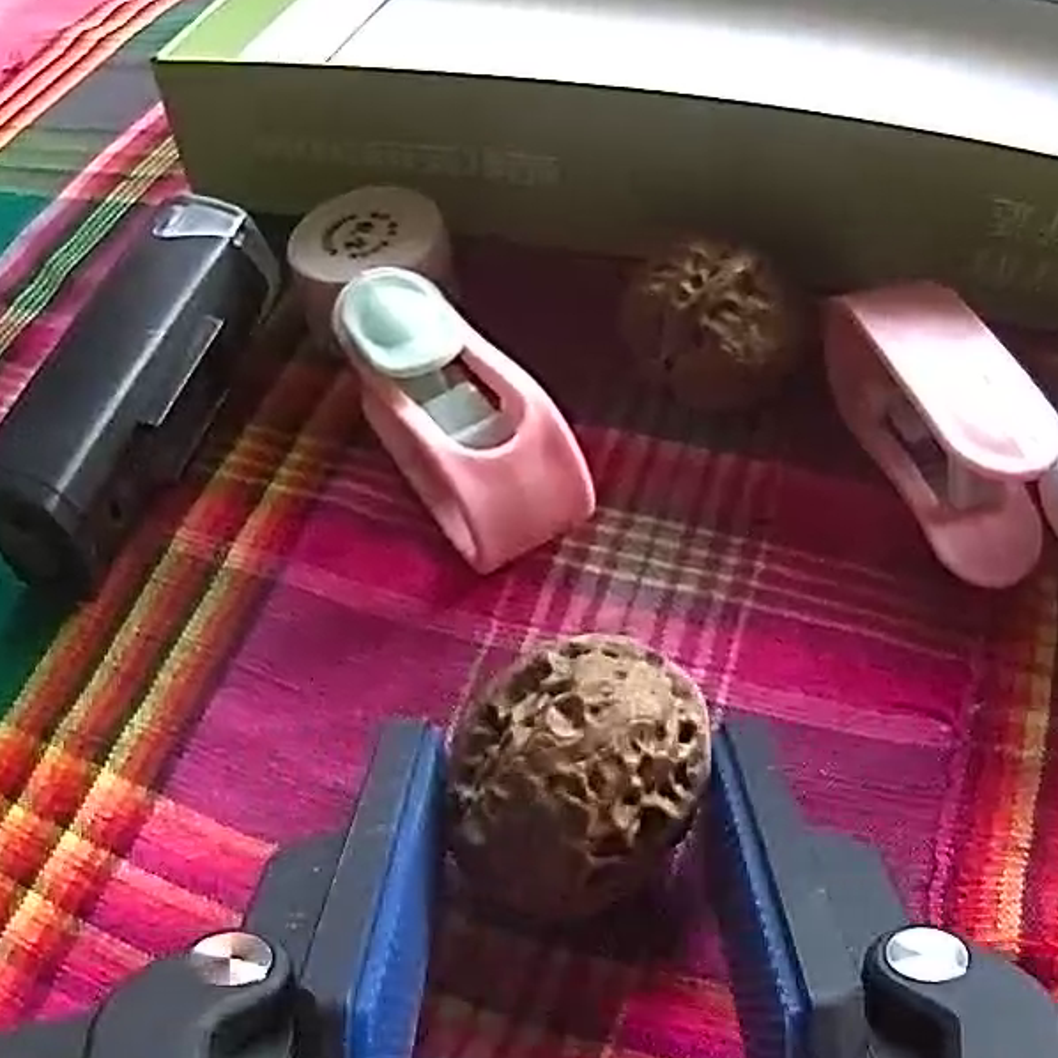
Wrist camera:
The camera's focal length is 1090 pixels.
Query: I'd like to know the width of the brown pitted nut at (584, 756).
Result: 2.7 cm
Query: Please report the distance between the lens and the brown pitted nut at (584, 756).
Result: 10.8 cm
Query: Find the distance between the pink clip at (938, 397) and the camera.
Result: 13.7 cm
